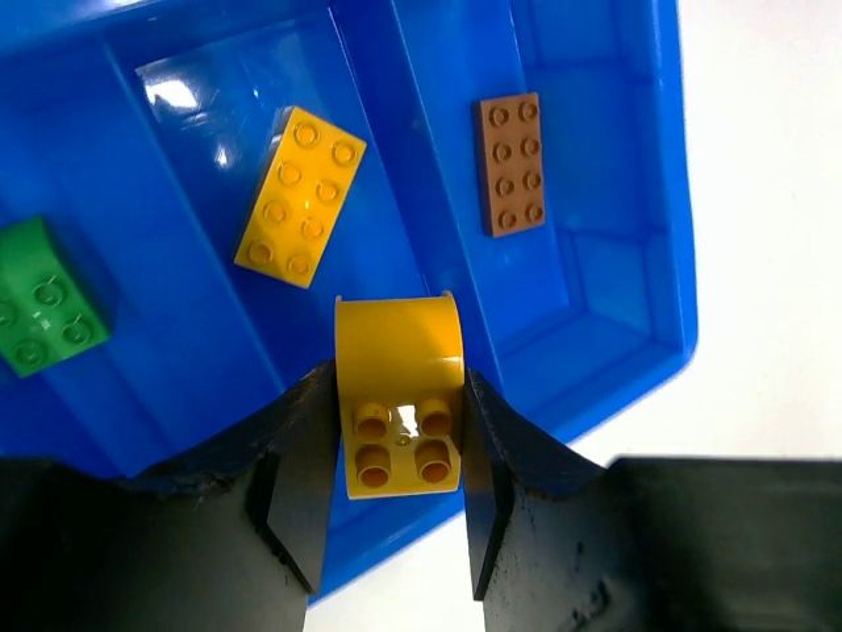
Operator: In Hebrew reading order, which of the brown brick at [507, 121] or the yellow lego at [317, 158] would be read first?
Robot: the brown brick
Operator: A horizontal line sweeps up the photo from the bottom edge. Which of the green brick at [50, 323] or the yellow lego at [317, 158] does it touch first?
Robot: the green brick
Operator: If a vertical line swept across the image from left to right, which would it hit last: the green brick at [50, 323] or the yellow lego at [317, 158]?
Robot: the yellow lego
